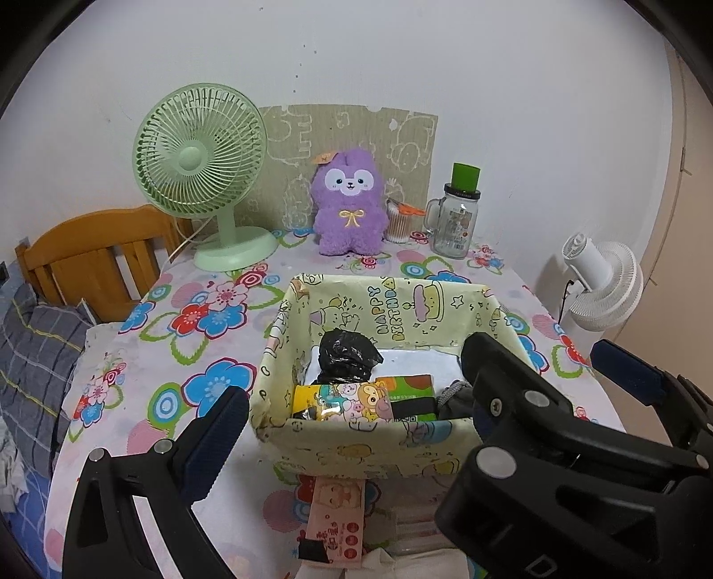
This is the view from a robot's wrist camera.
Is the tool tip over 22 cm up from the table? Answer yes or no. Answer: No
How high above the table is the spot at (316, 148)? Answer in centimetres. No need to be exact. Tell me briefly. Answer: It's 18 cm up.
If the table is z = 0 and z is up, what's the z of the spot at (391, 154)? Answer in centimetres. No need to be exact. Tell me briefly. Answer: Its height is 18 cm.
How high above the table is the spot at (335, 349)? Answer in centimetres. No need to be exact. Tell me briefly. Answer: It's 6 cm up.
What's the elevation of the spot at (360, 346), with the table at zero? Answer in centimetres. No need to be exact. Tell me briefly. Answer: It's 6 cm up.
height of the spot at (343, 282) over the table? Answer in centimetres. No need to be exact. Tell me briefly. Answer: Its height is 9 cm.
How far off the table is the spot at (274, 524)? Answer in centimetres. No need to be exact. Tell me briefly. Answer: It's 0 cm up.
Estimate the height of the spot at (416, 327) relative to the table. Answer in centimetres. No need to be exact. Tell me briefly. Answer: Its height is 5 cm.
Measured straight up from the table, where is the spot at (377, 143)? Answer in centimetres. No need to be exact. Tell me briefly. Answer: Its height is 20 cm.
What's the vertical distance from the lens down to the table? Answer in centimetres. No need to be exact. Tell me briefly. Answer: The camera is at 23 cm.
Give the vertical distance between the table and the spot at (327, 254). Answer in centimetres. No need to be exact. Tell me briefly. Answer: It's 0 cm up.
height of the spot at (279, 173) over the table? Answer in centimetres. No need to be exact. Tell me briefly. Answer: It's 13 cm up.
